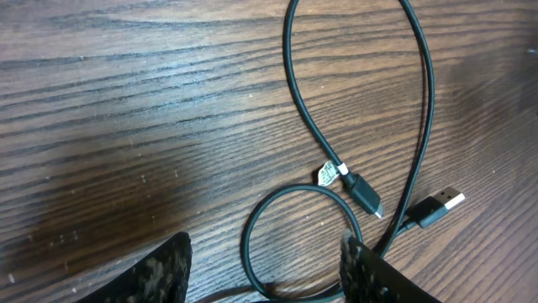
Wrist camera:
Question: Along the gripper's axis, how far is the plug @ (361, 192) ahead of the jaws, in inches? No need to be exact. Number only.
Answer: 2

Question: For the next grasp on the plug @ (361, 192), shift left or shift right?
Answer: right

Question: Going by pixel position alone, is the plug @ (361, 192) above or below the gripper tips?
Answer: above

